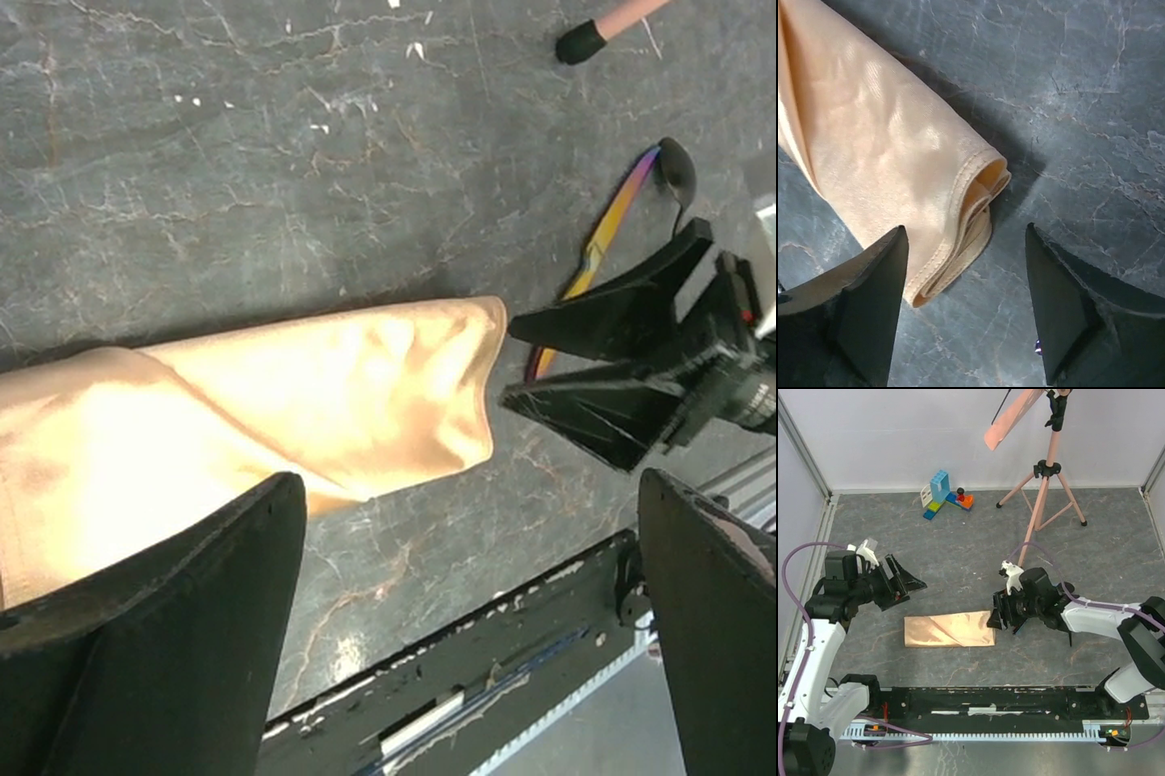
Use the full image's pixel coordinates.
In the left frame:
> Is the utensils near (617, 218) leftward or rightward of the gripper? Format: JSON
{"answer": "right"}
> What is the depth gap between the gripper fingertips and the utensils near (617, 218), along the approach direction only in cm? Format: JSON
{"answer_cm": 32.9}
